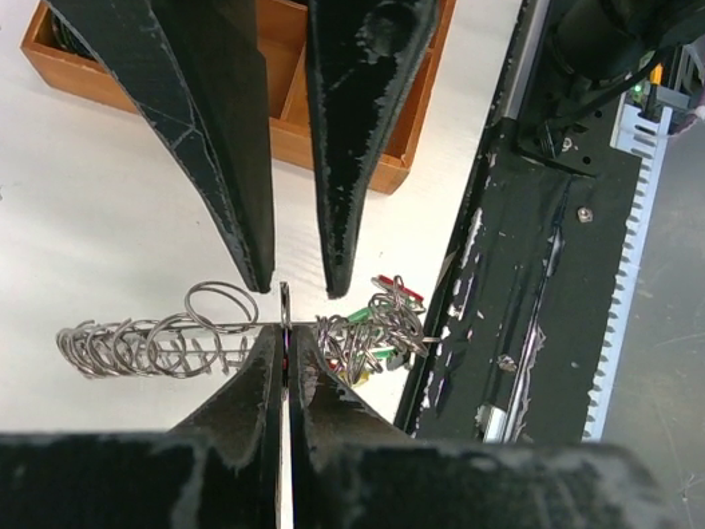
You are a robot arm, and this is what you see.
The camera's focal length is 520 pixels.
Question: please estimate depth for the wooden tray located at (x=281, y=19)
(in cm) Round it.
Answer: 36 centimeters

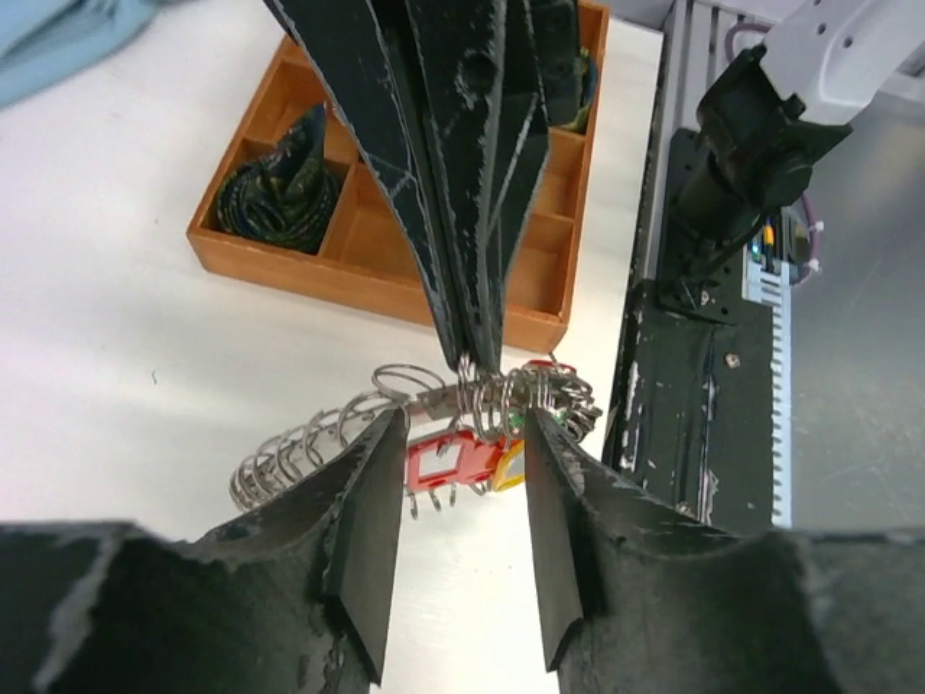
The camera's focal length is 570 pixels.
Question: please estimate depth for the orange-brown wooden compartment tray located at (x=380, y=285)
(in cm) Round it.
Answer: 37 centimeters

